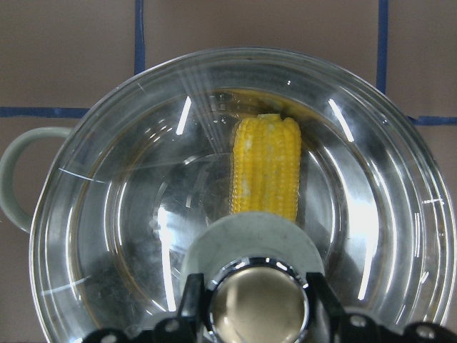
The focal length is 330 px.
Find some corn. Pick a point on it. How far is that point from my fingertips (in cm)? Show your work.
Where the fingertips would meet: pixel (254, 291), depth: about 16.0 cm
Corn: pixel (267, 148), depth: about 23.2 cm
Forward = object depth - fingertip depth = 23.2 - 16.0 = 7.2 cm
Right of the fingertips: about 1.4 cm
Down from the fingertips: about -7.4 cm
Distance = sqrt(forward^2 + right^2 + down^2) = sqrt(7.2^2 + 1.4^2 + (-7.4)^2) = 10.4 cm
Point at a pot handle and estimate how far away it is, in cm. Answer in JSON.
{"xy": [16, 214], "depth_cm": 20.3}
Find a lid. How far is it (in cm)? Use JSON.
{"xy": [137, 185], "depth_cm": 26.8}
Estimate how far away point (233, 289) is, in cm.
13.6
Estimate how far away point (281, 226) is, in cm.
16.2
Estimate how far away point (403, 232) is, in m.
0.217
